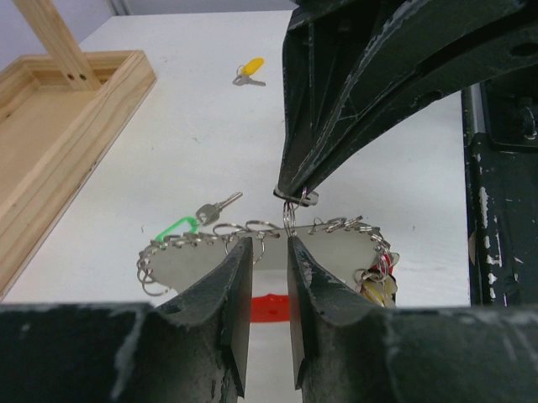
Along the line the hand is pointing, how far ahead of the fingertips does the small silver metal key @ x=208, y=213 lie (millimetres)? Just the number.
125
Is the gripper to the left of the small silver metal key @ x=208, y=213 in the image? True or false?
false
